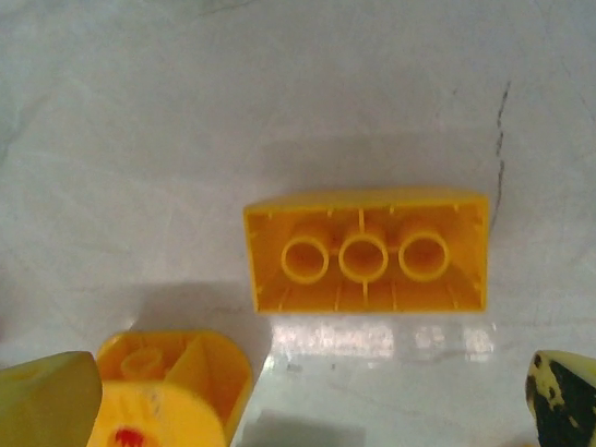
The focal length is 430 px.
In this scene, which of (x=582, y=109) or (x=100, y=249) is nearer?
(x=582, y=109)

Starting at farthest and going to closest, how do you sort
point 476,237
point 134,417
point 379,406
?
point 379,406
point 134,417
point 476,237

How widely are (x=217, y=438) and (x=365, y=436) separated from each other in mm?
57

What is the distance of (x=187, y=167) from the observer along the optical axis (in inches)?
5.52

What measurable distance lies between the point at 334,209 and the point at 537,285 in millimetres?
71

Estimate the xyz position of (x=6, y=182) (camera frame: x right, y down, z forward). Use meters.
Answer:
(-0.104, -0.015, 0.153)

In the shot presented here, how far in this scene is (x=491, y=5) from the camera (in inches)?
4.45

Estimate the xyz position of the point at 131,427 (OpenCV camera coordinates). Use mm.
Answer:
(-52, 63, 135)

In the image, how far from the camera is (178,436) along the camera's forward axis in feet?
0.433

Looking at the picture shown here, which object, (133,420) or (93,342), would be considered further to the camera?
(93,342)

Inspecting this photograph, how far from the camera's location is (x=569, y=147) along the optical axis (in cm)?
11.9

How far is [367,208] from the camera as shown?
0.120 m

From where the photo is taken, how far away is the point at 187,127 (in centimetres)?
13.7

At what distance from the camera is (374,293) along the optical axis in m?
0.121

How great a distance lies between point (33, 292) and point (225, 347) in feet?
0.254

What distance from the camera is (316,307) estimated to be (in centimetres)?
12.1

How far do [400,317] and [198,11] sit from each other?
115mm
